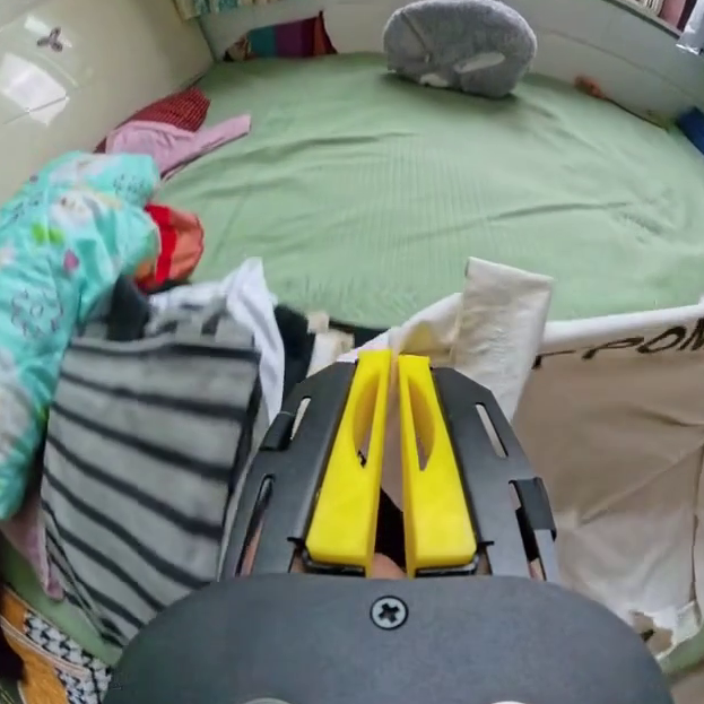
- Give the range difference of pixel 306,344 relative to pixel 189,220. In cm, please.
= -23.6
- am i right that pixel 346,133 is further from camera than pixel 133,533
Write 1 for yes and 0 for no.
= 1
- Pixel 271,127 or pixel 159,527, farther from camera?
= pixel 271,127
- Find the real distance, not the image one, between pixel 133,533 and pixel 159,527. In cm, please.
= 3.6
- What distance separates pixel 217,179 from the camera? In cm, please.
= 57.8
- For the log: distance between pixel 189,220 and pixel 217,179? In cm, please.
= 13.7
